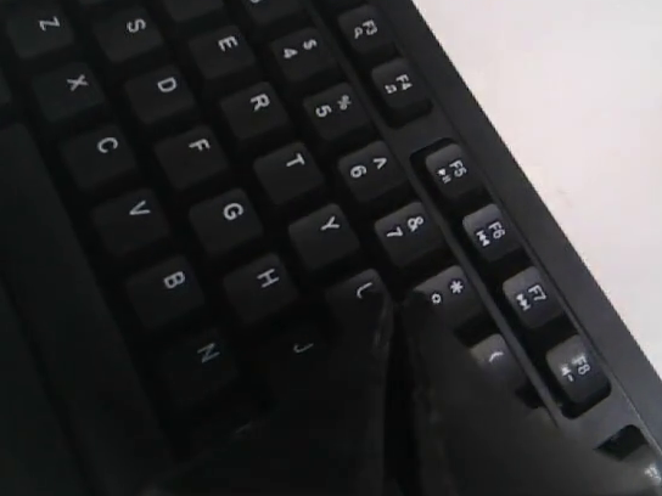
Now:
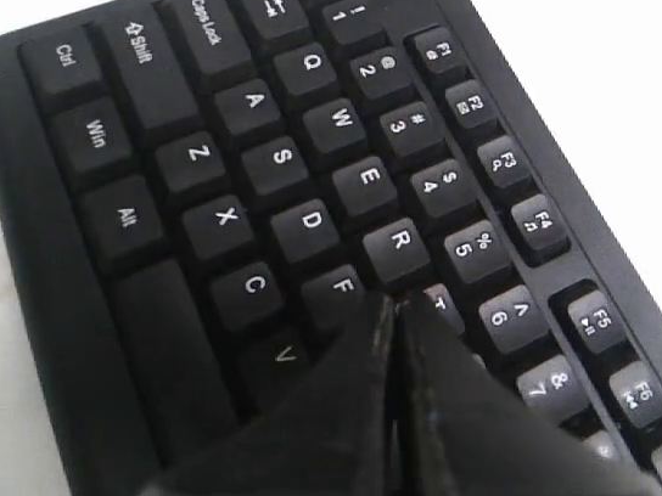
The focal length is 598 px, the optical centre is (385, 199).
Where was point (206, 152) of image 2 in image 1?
[55, 20]
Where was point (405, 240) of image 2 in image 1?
[264, 100]
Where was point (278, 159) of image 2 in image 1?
[131, 26]
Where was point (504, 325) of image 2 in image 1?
[362, 176]
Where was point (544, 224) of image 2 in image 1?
[405, 83]
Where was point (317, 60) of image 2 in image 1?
out of view
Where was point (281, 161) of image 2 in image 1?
[135, 27]
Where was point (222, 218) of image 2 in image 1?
[71, 82]
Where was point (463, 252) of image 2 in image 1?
[322, 110]
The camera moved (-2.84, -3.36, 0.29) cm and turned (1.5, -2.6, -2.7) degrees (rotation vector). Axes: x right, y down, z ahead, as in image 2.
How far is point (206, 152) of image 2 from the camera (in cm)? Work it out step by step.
In image 1: (55, 20)
Lens distortion: small
Corrected for the turn = (55, 20) rotated by (-1.5, 2.6, 2.7) degrees = (100, 27)
Shift in y = 27 - 152 = -125 px
Pixels from centre = 27 - 199 = -172 px
Depth = (focal length * move down - pixels from centre * move ahead) / shift = (598 * (-3.36) - (-172) * 0.29) / (-125) = (-2009.28 - (-49.88)) / (-125) = -1959.4 / (-125) = 15.7 cm
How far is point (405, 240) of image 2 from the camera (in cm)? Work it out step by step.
In image 1: (264, 100)
Lens distortion: small
Corrected for the turn = (264, 100) rotated by (-1.5, 2.6, 2.7) degrees = (297, 112)
Shift in y = 112 - 240 = -128 px
Pixels from centre = 112 - 199 = -87 px
Depth = (focal length * move down - pixels from centre * move ahead) / shift = (598 * (-3.36) - (-87) * 0.29) / (-128) = (-2009.28 - (-25.23)) / (-128) = -1984.05 / (-128) = 15.5 cm
